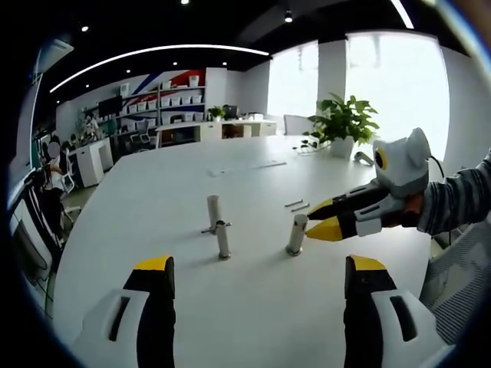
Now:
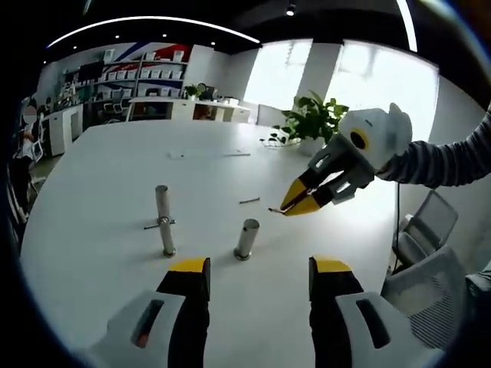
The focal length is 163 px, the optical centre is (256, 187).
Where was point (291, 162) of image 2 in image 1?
[326, 164]
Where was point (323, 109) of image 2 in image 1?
[345, 108]
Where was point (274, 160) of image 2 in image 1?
[309, 165]
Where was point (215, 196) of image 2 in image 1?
[260, 203]
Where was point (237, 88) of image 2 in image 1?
[258, 103]
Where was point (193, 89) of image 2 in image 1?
[217, 110]
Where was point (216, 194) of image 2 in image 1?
[261, 201]
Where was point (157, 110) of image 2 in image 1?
[184, 136]
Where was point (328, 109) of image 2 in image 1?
[350, 107]
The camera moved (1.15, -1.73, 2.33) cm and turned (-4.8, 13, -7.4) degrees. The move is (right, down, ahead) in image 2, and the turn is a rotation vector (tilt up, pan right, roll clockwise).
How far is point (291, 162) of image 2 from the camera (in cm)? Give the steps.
In image 1: (326, 164)
Lens distortion: too large to triangulate
Depth by eye ~ 66.6 cm
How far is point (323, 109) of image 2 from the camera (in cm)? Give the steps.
In image 1: (345, 108)
Lens distortion: too large to triangulate
Depth by eye ~ 74.9 cm
